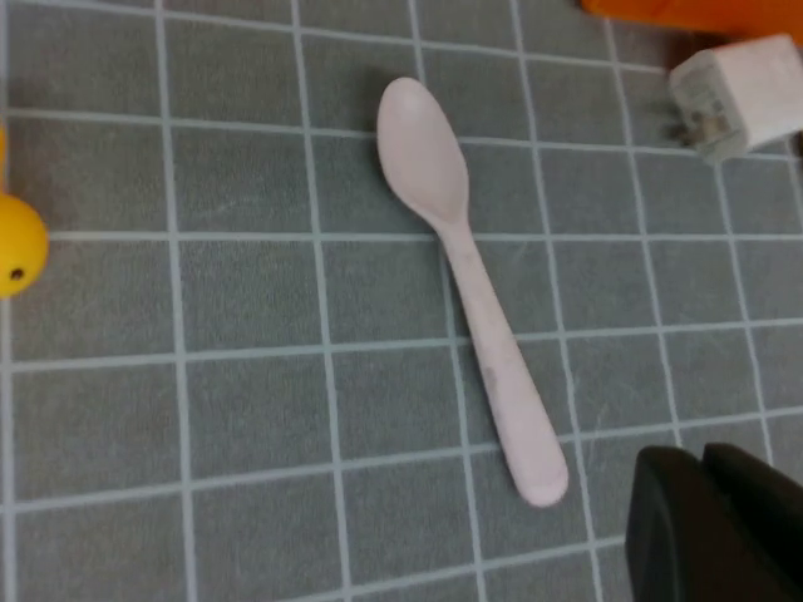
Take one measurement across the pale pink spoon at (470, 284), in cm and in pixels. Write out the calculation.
Real span: about 16.9 cm
Edges: (390, 83), (557, 501)
Span in pixels = sqrt((557 - 390)^2 + (501 - 83)^2) = 450 px
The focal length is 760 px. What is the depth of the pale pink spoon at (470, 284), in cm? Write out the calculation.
Distance = focal length * real span / span in pixels = 760 * 16.9 / 450 = 28.5 cm
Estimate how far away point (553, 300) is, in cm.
30.8
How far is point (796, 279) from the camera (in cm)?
36.3
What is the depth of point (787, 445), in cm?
33.6
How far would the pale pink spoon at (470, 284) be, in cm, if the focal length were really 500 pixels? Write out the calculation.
Distance = focal length * real span / span in pixels = 500 * 16.9 / 450 = 18.8 cm
